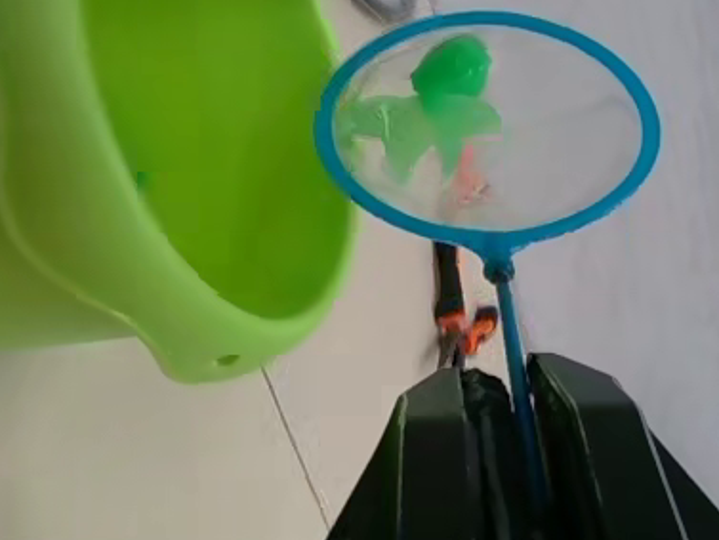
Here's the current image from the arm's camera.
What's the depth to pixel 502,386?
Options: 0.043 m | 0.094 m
0.094 m
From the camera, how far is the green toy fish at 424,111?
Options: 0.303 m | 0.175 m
0.175 m
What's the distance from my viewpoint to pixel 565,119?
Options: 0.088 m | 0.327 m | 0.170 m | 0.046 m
0.170 m
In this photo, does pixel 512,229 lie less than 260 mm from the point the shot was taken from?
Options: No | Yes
Yes
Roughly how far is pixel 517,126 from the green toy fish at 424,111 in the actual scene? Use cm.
2.2 cm
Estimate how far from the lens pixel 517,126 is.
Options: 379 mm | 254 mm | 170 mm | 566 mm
170 mm
